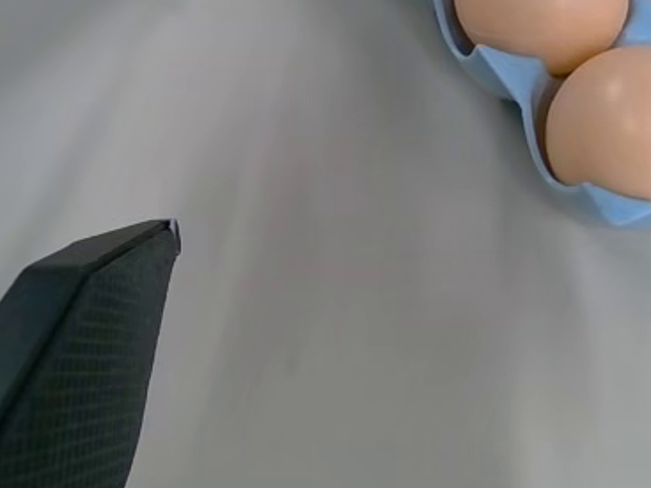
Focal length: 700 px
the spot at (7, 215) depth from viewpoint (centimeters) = 19.5
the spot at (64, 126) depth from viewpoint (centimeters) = 20.9
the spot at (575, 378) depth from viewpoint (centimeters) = 15.7
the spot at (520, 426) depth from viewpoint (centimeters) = 15.2
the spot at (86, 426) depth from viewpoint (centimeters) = 7.4
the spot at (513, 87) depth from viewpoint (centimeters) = 16.6
